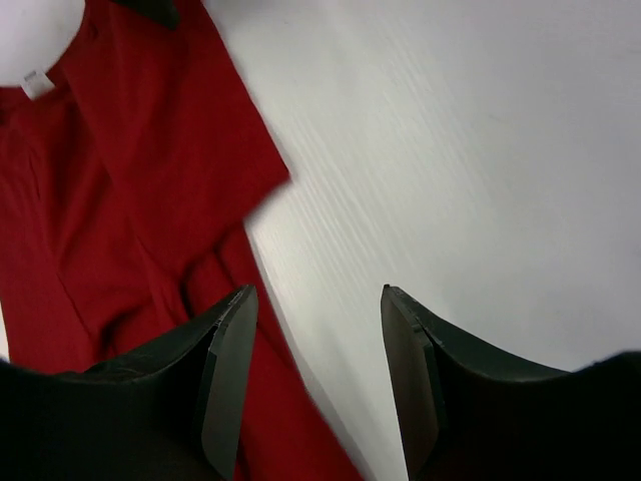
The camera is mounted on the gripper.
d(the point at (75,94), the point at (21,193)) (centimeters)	10.9
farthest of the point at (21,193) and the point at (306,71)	point at (21,193)
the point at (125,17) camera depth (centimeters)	31.4
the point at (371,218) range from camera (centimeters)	25.2
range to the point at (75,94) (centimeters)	33.5
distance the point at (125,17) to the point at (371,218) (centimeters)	25.9
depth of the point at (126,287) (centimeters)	30.4
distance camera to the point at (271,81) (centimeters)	28.6
